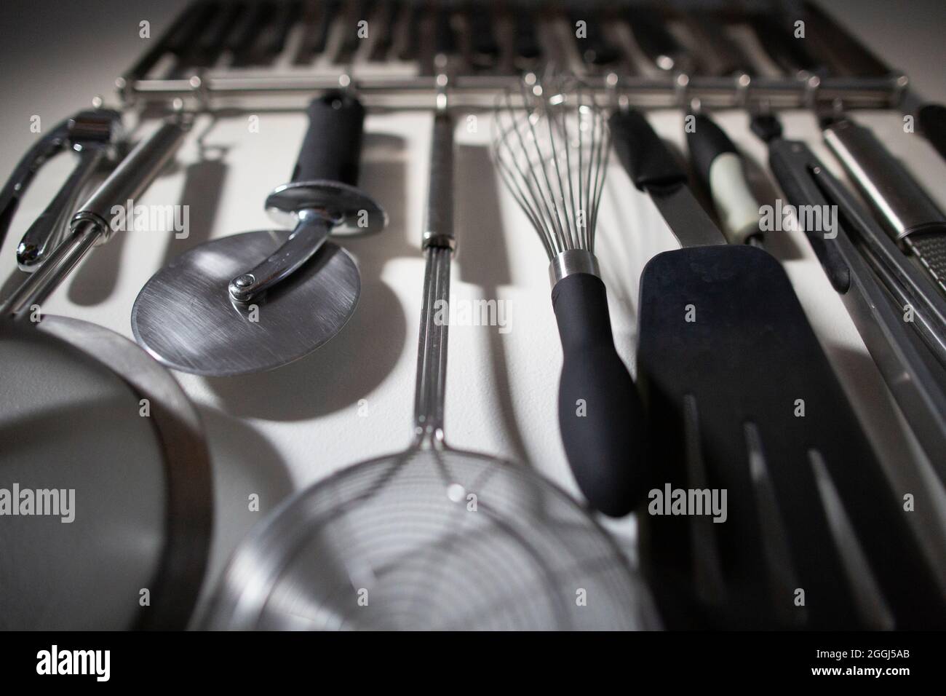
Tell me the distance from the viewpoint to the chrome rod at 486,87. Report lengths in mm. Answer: About 556 millimetres.
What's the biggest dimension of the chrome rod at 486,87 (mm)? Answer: About 540 millimetres.
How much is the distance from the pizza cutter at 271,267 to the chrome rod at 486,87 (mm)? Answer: About 247 millimetres.
